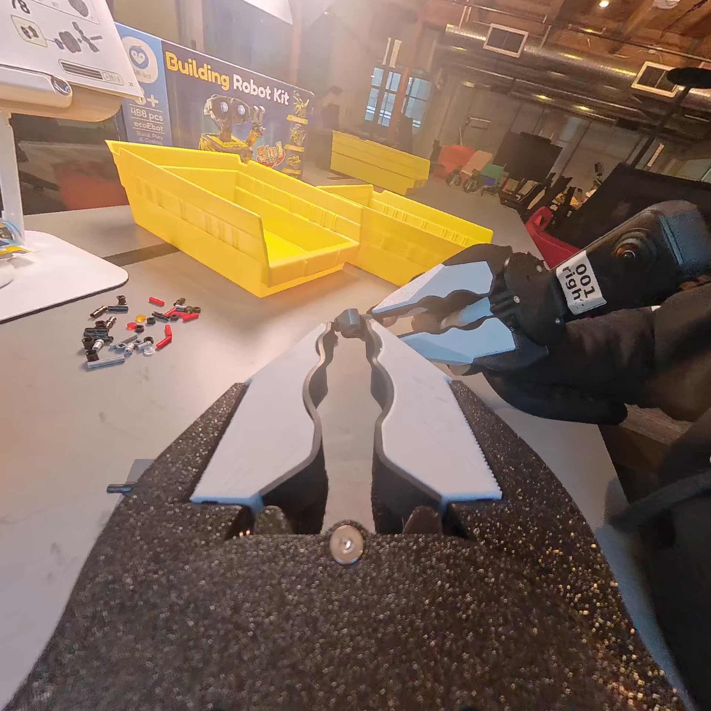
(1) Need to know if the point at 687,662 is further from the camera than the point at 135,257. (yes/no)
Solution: No.
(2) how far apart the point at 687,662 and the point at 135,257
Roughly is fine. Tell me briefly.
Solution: About 60 cm.
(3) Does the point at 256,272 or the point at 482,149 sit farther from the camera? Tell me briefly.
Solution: the point at 482,149
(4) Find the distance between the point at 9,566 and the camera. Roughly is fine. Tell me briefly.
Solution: It's 14 cm away.
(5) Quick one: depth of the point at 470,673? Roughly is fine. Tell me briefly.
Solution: Somewhere near 4 cm.
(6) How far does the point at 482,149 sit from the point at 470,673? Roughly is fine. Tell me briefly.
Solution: Estimated: 601 cm.
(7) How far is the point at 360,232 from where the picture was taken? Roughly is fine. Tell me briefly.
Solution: Somewhere near 48 cm.
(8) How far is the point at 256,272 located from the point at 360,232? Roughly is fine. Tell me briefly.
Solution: ~20 cm
